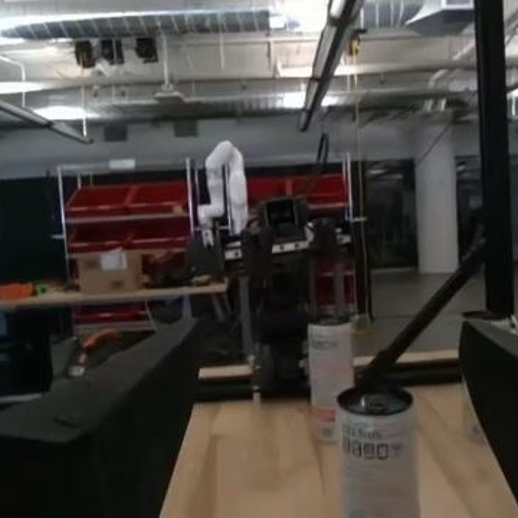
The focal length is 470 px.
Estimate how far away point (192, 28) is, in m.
3.589
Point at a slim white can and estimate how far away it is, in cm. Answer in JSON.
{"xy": [376, 422], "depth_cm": 31.1}
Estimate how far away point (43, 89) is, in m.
4.457
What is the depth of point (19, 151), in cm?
488.8
